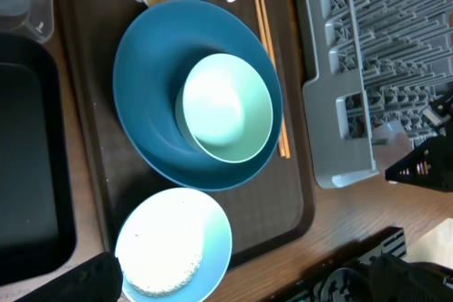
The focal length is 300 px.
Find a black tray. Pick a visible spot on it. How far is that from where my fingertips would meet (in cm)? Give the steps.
Where the fingertips would meet: pixel (243, 269), depth ≈ 9.5 cm
Black tray: pixel (13, 223), depth ≈ 24.4 cm
Ahead = object depth - fingertip depth = 24.4 - 9.5 = 14.9 cm
Right of the fingertips ≈ -19.4 cm
Down from the fingertips ≈ 1.6 cm
Distance = √(ahead² + right² + down²) = √(14.9² + (-19.4)² + 1.6²) = 24.5 cm
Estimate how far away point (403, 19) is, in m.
0.586
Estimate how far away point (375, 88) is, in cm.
57.5
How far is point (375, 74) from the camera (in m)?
0.562
